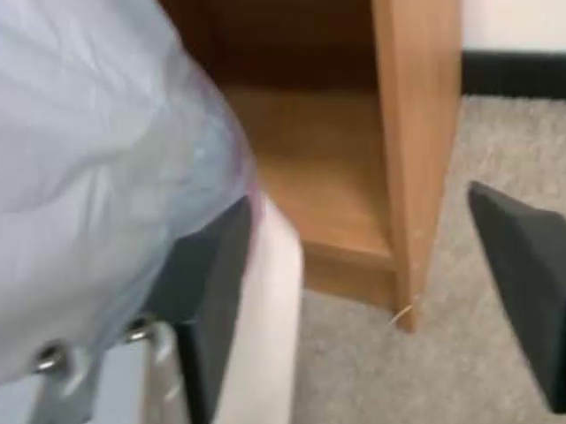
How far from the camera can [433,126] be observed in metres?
0.445

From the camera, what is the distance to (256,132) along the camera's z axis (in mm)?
548

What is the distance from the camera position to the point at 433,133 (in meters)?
0.446

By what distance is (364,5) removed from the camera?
0.594m

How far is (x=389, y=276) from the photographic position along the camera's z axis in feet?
1.352

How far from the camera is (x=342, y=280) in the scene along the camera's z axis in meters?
0.449
